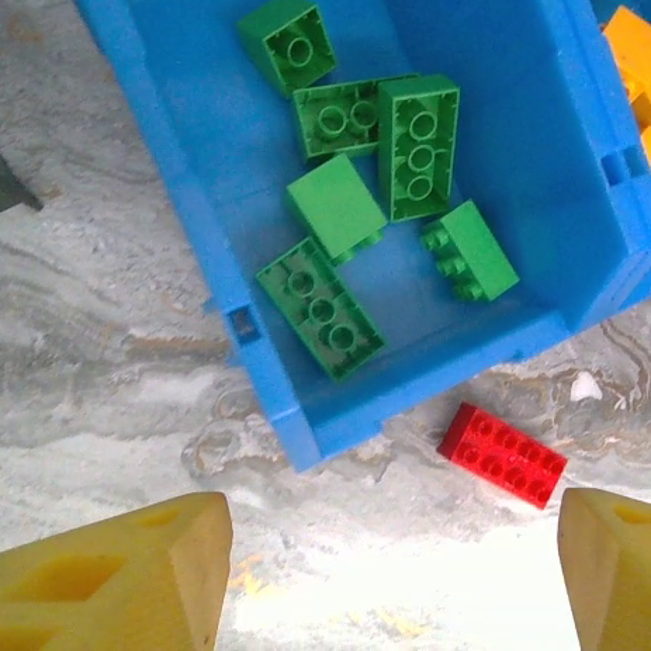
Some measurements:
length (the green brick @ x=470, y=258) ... 4.7 centimetres.
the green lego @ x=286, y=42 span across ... 3.7 centimetres.
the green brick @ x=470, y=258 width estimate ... 3.2 centimetres.
